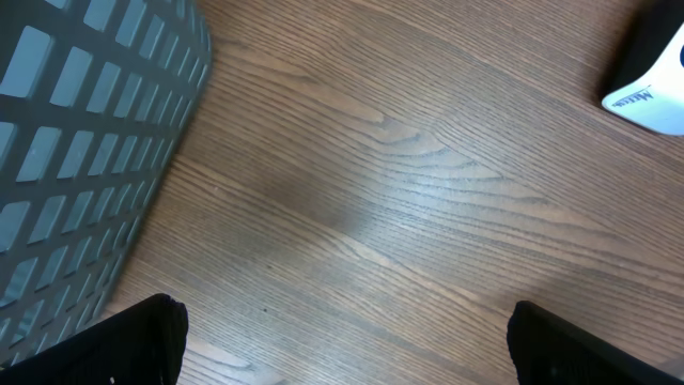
measured depth of the basket at pixel (x=86, y=139) - 7.0 inches
measured depth of the spot at (x=354, y=158) - 13.4 inches
measured depth of the spot at (x=211, y=266) - 13.6 inches
